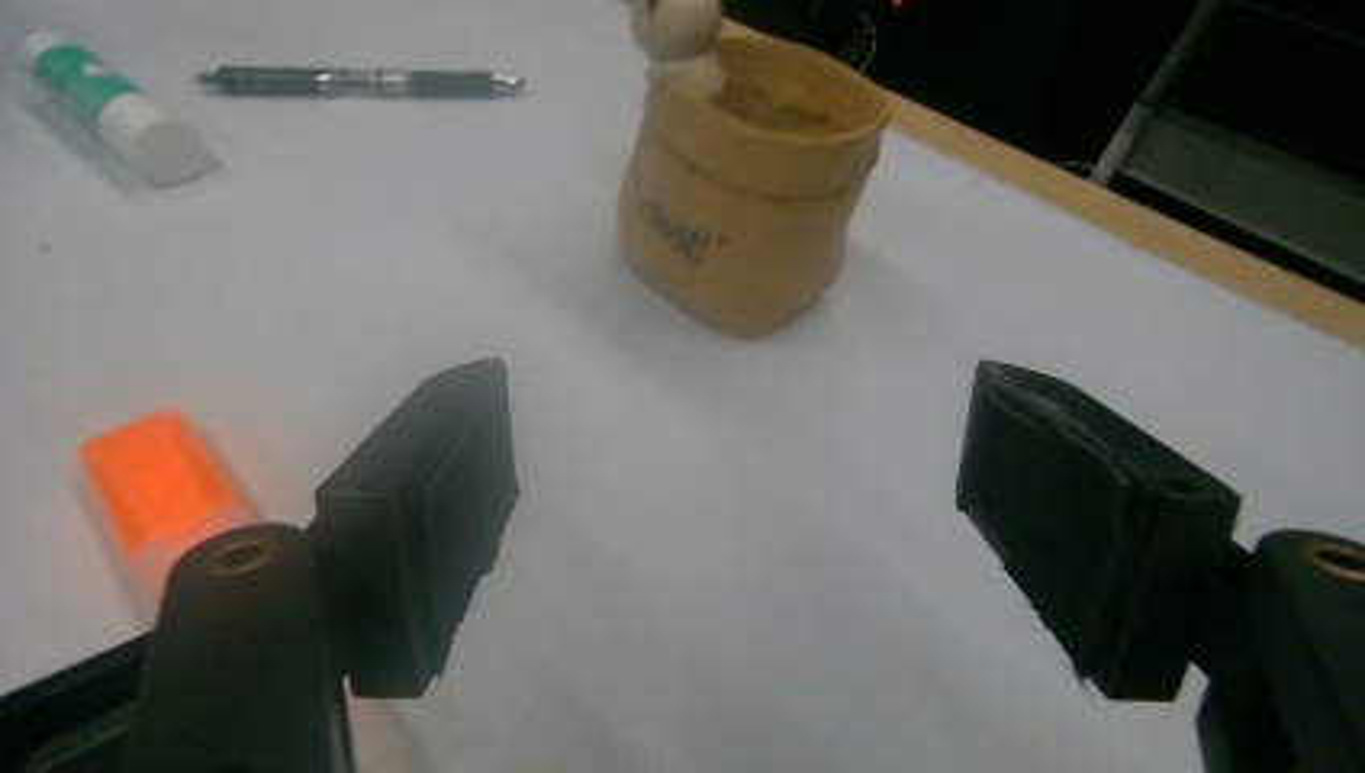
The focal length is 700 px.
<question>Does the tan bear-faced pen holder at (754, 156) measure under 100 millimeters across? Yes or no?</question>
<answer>Yes</answer>
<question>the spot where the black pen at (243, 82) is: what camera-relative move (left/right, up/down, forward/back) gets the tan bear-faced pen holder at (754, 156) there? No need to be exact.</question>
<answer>Left 225 millimeters, up 74 millimeters, forward 119 millimeters</answer>
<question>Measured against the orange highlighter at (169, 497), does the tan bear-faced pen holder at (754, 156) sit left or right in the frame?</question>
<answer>Right</answer>
